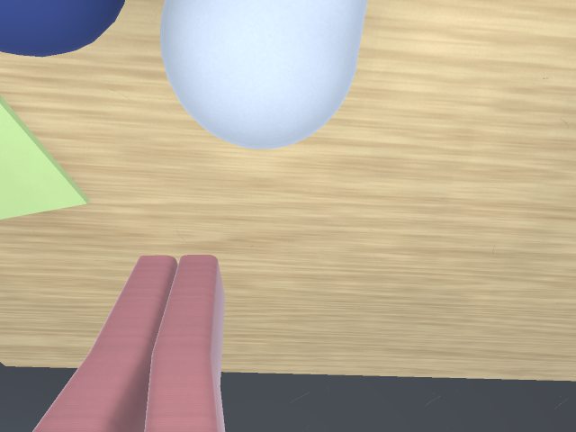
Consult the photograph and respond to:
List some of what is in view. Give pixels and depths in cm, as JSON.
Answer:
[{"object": "bulb", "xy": [261, 65], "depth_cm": 8.1}]

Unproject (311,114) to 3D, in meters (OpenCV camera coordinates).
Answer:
(0.006, -0.027, 0.094)

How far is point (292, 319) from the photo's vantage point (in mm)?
279

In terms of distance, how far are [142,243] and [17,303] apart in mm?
135

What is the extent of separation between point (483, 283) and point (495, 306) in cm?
3.8

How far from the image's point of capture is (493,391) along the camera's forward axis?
0.52 metres

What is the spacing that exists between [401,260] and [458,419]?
1.307ft

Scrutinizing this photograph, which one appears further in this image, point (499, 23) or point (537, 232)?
point (537, 232)

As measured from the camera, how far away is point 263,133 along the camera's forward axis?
95 millimetres

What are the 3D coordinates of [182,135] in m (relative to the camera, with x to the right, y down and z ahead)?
(-0.048, -0.037, 0.159)

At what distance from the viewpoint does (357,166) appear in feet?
0.56

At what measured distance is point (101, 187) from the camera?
181 millimetres

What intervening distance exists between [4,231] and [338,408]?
0.45m

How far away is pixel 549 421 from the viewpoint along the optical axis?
49.1cm

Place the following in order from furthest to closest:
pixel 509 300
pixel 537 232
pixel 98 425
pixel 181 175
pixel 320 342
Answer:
1. pixel 320 342
2. pixel 509 300
3. pixel 537 232
4. pixel 181 175
5. pixel 98 425

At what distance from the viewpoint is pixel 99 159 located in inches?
6.63

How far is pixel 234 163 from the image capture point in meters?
0.17

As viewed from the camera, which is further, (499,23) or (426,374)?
(426,374)
